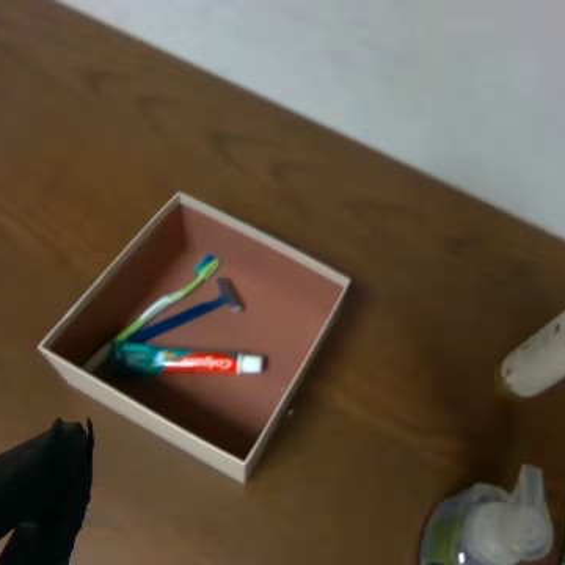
Current distance from fingertips to the bottle near column 488, row 528? Give it in centimetres. -> 30.9cm.
